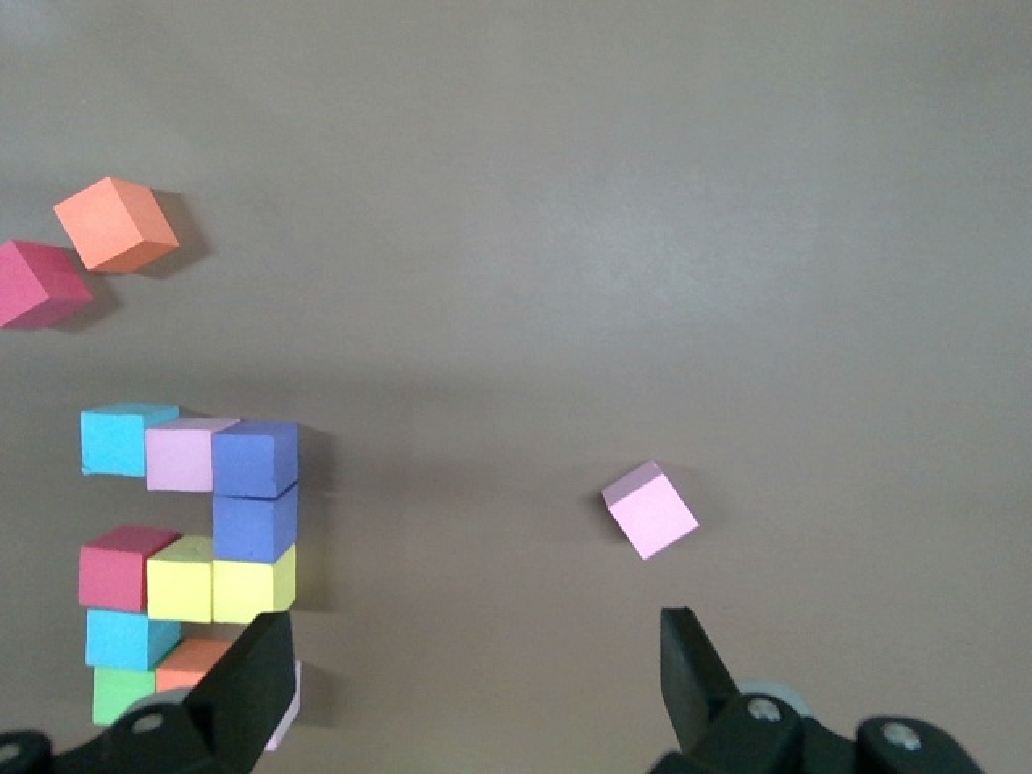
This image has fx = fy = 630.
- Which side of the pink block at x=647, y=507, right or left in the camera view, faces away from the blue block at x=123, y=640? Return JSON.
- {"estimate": "right"}
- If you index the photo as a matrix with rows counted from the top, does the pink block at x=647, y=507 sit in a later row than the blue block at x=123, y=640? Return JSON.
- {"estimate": "no"}
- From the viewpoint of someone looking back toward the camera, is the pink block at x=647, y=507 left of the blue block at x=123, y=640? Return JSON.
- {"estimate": "yes"}
